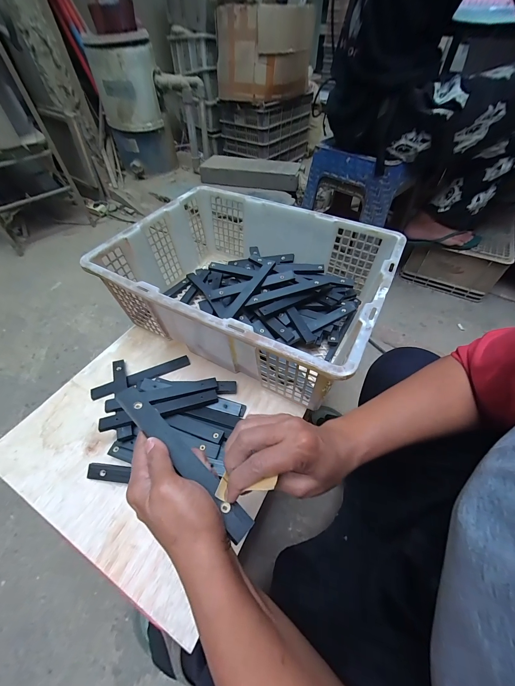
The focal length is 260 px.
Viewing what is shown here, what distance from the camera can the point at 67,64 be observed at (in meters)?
1.217

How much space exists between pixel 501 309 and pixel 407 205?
61.1 cm

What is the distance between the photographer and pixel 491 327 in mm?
1003

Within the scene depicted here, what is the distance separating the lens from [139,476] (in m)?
0.217

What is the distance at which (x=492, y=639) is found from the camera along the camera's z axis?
14.2cm

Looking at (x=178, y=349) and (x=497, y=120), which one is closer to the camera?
(x=178, y=349)

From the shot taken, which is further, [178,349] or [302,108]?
[302,108]

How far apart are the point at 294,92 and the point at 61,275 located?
5.757ft

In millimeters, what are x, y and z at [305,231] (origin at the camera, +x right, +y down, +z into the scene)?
(103, -240, 561)

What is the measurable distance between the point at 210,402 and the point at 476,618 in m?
0.349

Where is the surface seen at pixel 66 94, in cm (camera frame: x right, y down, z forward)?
(-93.2, -121.8, 128.2)

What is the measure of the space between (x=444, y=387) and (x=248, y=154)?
2.000 meters

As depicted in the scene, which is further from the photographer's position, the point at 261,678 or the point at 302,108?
the point at 302,108

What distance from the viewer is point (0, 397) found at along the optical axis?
82.0cm

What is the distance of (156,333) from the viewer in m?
0.537

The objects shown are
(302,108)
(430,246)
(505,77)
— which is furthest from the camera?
(302,108)

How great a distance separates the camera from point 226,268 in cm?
55.5

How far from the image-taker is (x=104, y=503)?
36.3cm

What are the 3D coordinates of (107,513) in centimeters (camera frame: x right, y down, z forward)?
(-20.4, 23.2, 35.6)

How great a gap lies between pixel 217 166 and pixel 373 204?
1.069 meters

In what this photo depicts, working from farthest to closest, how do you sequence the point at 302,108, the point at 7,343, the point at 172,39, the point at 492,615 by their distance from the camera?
the point at 302,108
the point at 172,39
the point at 7,343
the point at 492,615

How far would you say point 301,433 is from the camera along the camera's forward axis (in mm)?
217

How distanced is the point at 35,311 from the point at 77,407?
85.6 cm
